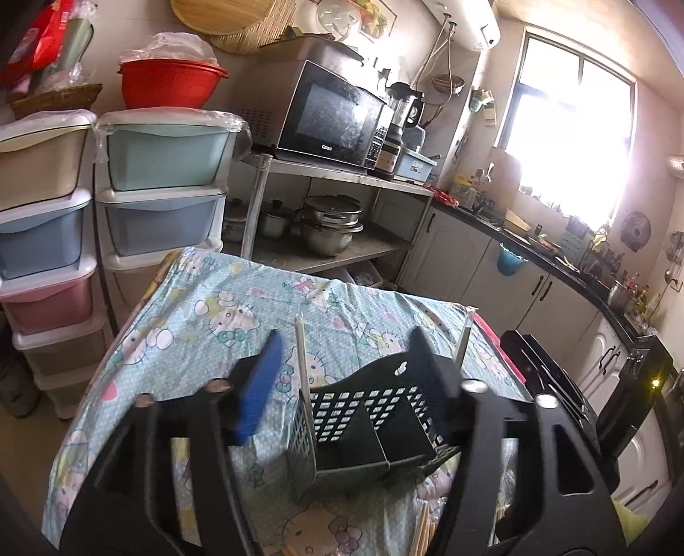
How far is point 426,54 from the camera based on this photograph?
1226mm

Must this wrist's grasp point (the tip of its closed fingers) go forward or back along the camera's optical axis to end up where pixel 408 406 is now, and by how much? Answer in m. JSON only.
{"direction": "forward", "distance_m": 0.099}

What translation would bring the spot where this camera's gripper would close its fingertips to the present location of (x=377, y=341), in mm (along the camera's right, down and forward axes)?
(66, 88, 333)

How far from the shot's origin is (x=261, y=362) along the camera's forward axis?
0.091 m

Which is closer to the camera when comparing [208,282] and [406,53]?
[208,282]

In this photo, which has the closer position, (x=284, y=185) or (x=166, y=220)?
(x=166, y=220)

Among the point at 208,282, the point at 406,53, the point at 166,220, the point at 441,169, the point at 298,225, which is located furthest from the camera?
the point at 441,169

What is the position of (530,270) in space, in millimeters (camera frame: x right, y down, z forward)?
(1045, -15, 1187)

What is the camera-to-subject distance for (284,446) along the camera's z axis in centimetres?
24.6

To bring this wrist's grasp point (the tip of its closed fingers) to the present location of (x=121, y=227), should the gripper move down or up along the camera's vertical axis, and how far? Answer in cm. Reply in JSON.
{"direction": "up", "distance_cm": 13.7}

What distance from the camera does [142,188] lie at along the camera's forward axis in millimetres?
433

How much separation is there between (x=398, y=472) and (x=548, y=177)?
217.4 centimetres

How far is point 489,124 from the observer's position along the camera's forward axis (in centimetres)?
156.9

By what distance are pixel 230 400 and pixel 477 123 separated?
2.246m

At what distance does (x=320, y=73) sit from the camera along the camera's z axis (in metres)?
0.549

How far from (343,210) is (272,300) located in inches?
23.14

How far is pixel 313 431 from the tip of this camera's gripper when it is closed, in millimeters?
91

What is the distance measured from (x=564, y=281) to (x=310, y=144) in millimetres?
1428

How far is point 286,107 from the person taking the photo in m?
0.554

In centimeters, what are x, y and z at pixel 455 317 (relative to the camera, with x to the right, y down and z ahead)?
(29.7, 11.5, 63.2)

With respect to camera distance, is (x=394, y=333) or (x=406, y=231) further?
(x=406, y=231)

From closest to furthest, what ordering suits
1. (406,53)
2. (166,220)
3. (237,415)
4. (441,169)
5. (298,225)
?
(237,415) < (166,220) < (298,225) < (406,53) < (441,169)

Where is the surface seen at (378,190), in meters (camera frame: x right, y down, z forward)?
(0.247, -0.542, 1.673)

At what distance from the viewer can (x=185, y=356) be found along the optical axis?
0.302 metres

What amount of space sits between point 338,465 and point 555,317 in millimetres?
1498

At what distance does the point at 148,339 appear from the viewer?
28.5 centimetres

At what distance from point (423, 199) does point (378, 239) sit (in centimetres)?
38.3
